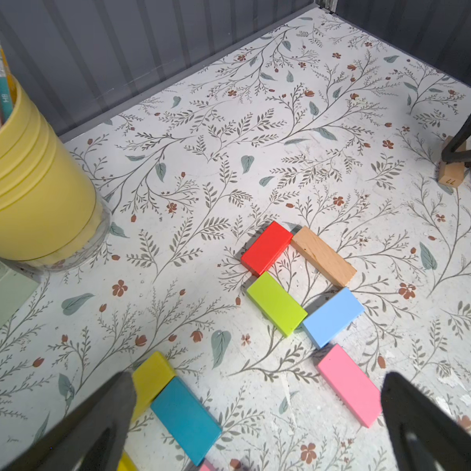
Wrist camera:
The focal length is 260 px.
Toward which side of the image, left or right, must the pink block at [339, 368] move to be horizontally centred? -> left
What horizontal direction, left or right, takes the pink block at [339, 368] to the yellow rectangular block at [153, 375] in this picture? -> left
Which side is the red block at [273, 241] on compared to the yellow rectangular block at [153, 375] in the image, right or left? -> right
